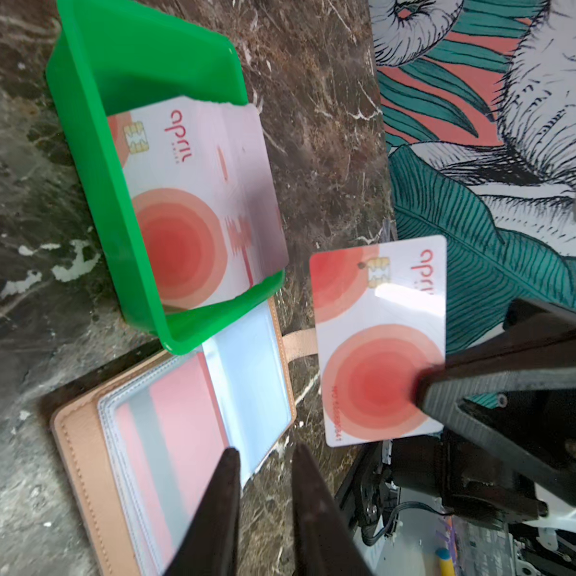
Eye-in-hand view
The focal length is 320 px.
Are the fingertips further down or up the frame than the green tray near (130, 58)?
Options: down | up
down
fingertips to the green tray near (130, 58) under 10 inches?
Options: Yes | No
Yes
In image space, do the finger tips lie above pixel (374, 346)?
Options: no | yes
no
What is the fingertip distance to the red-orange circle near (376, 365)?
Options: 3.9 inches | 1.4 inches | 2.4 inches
2.4 inches
